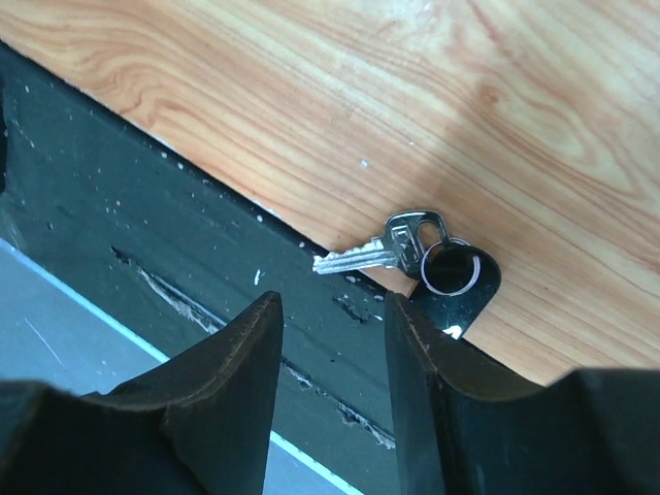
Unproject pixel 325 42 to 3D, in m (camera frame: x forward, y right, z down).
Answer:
(0.124, -0.001, -0.058)

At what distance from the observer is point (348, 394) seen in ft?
0.638

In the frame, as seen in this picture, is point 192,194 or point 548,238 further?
point 192,194

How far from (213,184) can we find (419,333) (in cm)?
10.4

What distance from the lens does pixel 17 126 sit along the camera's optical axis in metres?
0.200

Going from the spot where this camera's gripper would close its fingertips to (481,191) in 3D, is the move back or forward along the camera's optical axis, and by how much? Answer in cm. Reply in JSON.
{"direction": "back", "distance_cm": 2.3}

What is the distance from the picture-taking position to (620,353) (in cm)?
13.3

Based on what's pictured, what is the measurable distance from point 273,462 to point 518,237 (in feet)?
0.650

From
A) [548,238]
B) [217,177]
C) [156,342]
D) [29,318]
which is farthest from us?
[29,318]

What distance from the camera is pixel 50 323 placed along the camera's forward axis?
0.934 ft

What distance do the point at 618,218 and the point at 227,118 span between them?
122 millimetres

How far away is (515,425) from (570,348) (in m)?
0.110

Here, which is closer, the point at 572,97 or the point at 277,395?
the point at 572,97

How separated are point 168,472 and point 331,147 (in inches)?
4.10

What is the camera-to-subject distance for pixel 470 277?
136 mm

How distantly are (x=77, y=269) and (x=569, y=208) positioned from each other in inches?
9.06

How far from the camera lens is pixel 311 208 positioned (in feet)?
0.510

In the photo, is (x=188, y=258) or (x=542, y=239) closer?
(x=542, y=239)

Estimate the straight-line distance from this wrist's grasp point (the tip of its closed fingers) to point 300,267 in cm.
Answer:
2.4

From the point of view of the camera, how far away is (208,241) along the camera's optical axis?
18.4 centimetres

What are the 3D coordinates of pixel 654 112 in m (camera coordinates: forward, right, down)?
(0.100, 0.074, -0.031)

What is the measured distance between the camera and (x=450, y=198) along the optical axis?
0.131 metres

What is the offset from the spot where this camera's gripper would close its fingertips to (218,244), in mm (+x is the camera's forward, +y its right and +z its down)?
(33, -41, -18)

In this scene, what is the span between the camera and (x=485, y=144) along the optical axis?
0.119 meters

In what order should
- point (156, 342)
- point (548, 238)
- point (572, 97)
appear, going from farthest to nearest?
point (156, 342) → point (548, 238) → point (572, 97)

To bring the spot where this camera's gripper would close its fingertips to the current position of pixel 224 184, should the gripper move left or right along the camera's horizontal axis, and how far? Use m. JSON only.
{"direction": "left", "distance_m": 0.036}

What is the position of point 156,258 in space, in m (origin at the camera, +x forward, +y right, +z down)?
(0.203, -0.079, 0.005)
